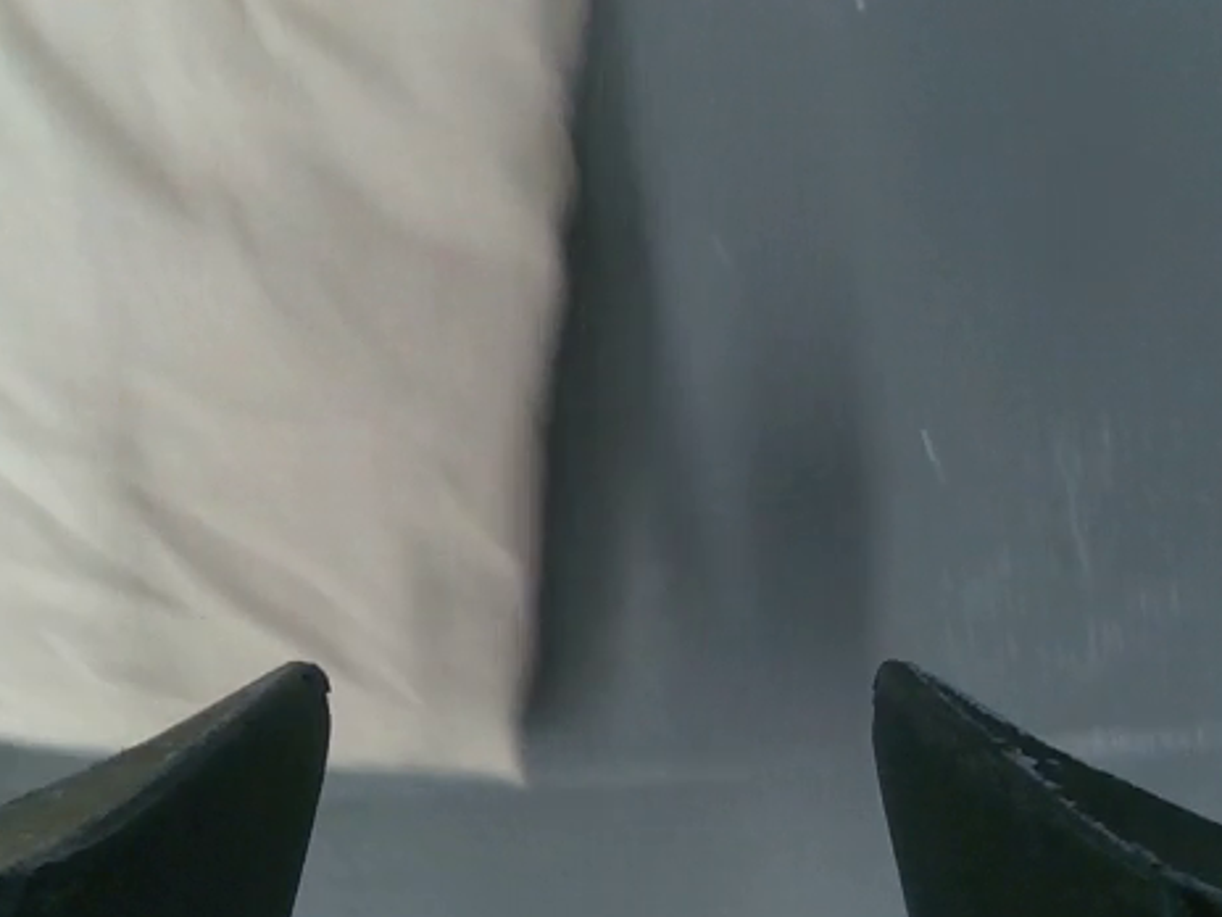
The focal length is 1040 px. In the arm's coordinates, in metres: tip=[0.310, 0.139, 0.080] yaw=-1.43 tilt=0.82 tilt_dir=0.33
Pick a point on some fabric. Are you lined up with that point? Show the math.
Fabric: pixel (177, 193)
Going straight down, the gripper lands at: (660, 623)
Offset right in the image: about -0.080 m
Offset up in the image: about 0.078 m
Image right, in the arm's axes = (cos(yaw), sin(yaw)) = (cos(-1.43), sin(-1.43)) = (0.140, -0.990)
Image up, in the arm's axes = (-sin(yaw), cos(yaw)) = (0.990, 0.140)
Move = offset right * image right + offset up * image up = -0.080 * (0.140, -0.990) + 0.078 * (0.990, 0.140) = (0.066, 0.090) m
New position = tip + move = (0.310, 0.139) + (0.066, 0.090) = (0.376, 0.229) m
Distance to move = sqrt(0.066^2 + 0.090^2) = 0.112 m
Lined up (within 0.02 m)? 0.112 >= 0.02, so no
